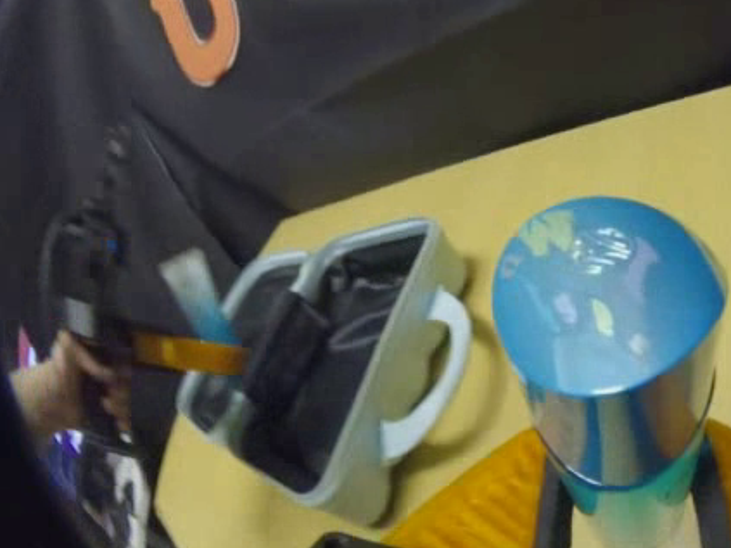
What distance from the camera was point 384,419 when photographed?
1.389 ft

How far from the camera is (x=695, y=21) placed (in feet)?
1.64

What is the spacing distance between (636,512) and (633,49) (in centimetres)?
63.2

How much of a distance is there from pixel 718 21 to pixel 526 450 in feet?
2.02

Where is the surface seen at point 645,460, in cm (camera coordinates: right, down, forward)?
(4.2, 3.6, 8.0)

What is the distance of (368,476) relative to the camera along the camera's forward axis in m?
0.40

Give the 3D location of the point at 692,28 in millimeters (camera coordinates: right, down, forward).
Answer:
(346, -320, 506)

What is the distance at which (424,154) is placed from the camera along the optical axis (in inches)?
31.91

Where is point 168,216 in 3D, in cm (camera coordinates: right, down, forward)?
(-36.5, -9.9, 97.2)

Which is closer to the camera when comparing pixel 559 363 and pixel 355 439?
pixel 559 363

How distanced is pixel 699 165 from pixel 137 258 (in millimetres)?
941

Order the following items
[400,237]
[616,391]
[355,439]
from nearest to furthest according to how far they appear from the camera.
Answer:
1. [616,391]
2. [355,439]
3. [400,237]

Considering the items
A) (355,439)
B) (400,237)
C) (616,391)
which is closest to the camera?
(616,391)

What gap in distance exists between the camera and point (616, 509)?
10.1 centimetres

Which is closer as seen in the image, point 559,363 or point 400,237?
point 559,363

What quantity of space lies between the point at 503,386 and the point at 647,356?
1.268ft

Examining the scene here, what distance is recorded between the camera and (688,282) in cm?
6.4

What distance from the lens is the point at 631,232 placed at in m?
0.07

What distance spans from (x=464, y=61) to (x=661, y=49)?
0.24 meters

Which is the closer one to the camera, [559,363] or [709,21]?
[559,363]

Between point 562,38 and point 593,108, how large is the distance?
118mm

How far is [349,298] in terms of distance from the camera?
1.996 feet

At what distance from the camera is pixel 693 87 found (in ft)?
1.86
